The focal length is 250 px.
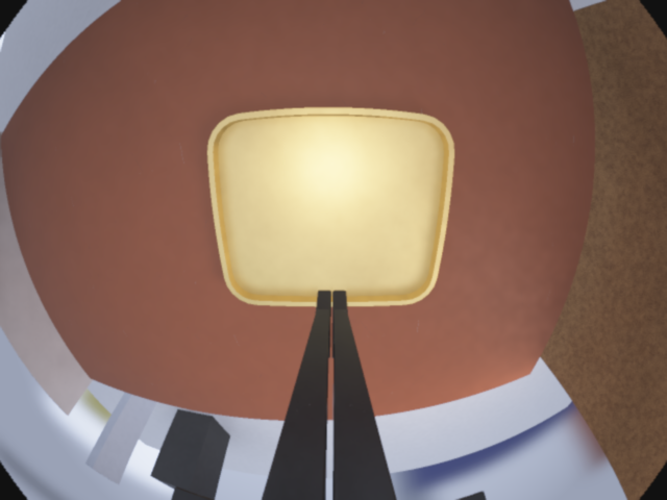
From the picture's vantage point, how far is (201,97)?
198 mm

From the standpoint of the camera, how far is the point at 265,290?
28.4cm

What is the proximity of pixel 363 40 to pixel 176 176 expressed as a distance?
24.8cm

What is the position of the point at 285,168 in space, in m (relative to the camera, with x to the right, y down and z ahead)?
(-0.048, -0.081, 0.230)

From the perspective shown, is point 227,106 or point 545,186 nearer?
point 227,106

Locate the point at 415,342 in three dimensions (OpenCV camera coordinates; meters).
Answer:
(0.119, 0.134, 0.326)

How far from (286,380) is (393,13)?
0.518m

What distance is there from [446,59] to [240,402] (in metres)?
0.619

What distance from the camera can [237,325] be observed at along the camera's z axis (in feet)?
1.018

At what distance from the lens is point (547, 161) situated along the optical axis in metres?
0.223

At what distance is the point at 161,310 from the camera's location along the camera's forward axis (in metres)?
0.304

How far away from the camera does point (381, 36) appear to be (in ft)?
0.584

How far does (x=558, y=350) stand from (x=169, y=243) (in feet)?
2.617

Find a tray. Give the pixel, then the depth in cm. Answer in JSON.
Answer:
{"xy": [330, 204], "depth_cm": 24.5}

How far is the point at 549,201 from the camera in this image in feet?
0.799

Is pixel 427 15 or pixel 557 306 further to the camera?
pixel 557 306

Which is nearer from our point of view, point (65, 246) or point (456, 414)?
point (65, 246)

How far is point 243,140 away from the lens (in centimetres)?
21.7
